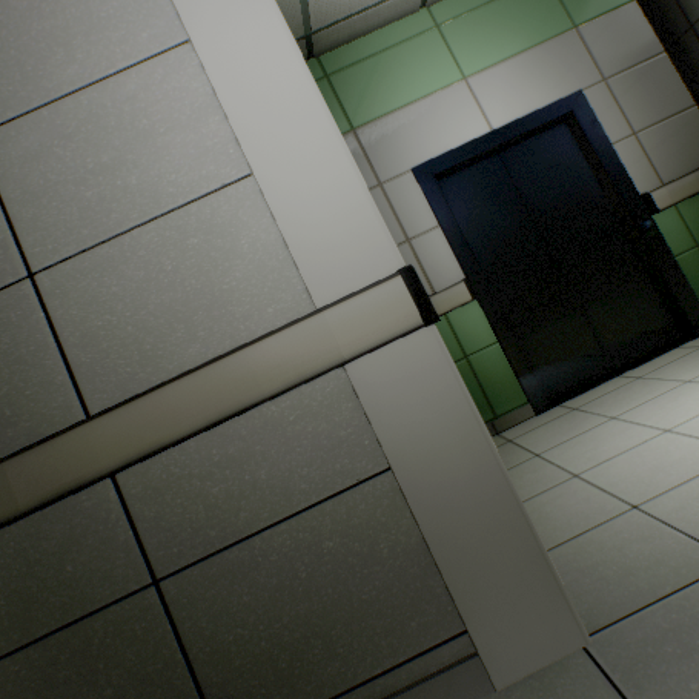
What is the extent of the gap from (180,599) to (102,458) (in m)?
0.46

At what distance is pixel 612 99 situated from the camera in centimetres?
378

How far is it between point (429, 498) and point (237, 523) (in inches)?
21.8

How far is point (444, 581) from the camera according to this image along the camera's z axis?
1434mm

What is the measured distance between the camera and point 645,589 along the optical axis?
4.99ft

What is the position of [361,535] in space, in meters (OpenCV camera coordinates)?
(0.03, 0.52, 1.46)

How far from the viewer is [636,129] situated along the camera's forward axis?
3.78 meters

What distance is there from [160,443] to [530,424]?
9.35 ft

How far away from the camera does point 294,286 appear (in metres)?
1.47

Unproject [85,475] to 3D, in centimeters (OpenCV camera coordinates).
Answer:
(-75, 35, 142)

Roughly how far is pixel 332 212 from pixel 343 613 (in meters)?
1.15

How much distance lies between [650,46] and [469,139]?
1669mm

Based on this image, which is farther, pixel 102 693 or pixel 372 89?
pixel 372 89

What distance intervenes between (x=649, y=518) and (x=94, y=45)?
249 centimetres

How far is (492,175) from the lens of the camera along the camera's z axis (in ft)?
12.7

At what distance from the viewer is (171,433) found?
4.66 feet

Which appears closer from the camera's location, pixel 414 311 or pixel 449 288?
pixel 414 311

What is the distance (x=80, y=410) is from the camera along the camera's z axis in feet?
4.81

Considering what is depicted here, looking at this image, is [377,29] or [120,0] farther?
[377,29]

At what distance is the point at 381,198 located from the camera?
3779 millimetres

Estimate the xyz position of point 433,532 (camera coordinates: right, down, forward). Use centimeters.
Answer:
(24, 50, 143)
